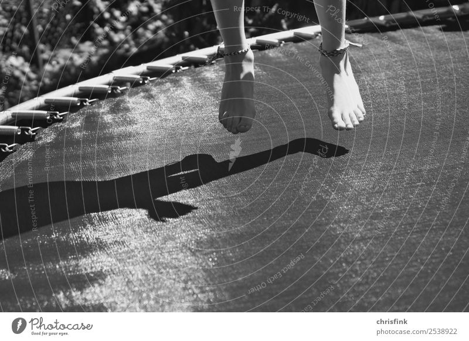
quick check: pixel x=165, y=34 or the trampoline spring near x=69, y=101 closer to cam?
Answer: The trampoline spring near x=69, y=101.
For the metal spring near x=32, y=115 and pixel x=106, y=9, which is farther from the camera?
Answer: Pixel x=106, y=9.
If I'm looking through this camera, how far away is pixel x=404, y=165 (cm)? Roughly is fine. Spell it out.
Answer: Two hundred eighteen centimetres.
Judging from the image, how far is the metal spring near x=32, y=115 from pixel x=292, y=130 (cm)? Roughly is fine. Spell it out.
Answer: Seventy-two centimetres.
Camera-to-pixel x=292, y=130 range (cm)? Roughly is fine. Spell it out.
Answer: Two hundred thirty-six centimetres.
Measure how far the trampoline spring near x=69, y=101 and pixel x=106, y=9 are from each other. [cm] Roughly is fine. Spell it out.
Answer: Seventy-six centimetres.
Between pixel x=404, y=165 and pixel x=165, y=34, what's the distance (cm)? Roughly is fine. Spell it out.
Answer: One hundred forty-three centimetres.
